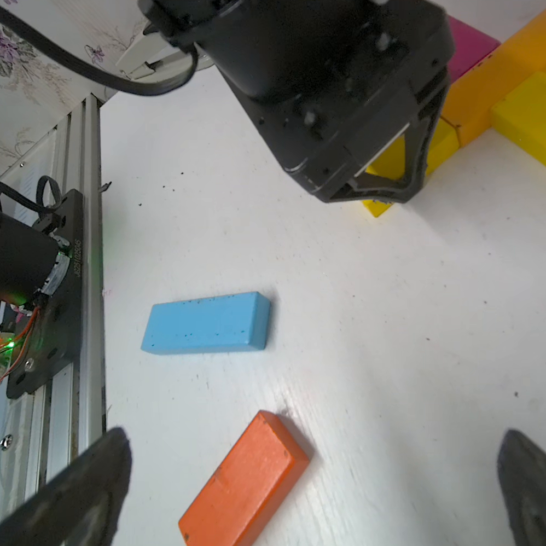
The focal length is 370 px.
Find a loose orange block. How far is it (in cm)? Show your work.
Pixel: (247, 486)
Edges: (212, 475), (272, 517)
Span in the image = sqrt((272 - 212)**2 + (517 - 475)**2) = 73 px
Physical span ~ 3.2 cm
Distance from the camera = focal length * physical span / span in the image = 370 * 3.2 / 73 = 16.2 cm
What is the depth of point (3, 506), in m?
0.246
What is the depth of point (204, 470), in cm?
19.2
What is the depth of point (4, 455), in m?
0.269
